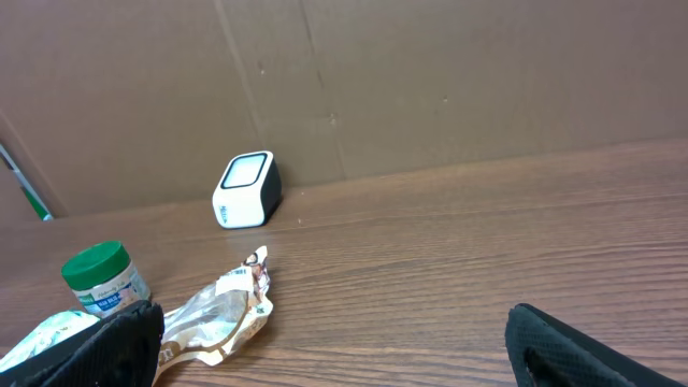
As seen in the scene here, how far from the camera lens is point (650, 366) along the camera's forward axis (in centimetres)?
24.3

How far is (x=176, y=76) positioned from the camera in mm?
645

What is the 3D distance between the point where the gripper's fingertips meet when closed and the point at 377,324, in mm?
257

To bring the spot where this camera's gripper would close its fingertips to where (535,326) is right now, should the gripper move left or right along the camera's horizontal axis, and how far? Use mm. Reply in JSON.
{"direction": "right", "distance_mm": 46}

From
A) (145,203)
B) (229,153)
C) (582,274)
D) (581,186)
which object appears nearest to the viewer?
(582,274)

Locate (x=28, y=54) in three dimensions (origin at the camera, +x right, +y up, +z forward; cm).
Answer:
(-62.6, 27.6, 69.2)

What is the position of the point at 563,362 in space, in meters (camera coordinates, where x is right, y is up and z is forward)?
(0.046, -0.035, 0.071)

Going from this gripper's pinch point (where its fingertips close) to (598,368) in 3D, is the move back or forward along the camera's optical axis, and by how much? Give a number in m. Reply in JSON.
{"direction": "back", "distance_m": 0.033}

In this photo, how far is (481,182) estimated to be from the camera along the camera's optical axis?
1.754 feet

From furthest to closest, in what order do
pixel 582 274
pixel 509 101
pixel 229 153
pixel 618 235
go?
pixel 229 153
pixel 509 101
pixel 618 235
pixel 582 274

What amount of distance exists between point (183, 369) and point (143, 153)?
21.92 inches

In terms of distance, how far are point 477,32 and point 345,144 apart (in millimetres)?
275

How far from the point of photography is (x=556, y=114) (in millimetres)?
540

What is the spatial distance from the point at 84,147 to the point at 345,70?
2.070 feet

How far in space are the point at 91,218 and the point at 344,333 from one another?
0.77 meters

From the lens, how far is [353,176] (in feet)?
2.18

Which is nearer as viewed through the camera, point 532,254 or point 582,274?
point 582,274

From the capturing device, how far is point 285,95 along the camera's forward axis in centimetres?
61.7

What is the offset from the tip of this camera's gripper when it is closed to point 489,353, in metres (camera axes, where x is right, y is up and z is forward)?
(0.120, -0.095, 0.184)

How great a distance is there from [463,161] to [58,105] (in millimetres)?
840

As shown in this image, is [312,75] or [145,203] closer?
[312,75]

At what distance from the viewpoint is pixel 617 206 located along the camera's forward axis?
0.41 m

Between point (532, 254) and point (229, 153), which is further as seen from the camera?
point (229, 153)

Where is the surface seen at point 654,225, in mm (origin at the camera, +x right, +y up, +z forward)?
(332, -35, 366)

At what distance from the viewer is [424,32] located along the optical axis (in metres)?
0.52

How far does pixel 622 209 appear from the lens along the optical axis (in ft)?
1.32

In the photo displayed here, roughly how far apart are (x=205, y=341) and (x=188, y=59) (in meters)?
0.50
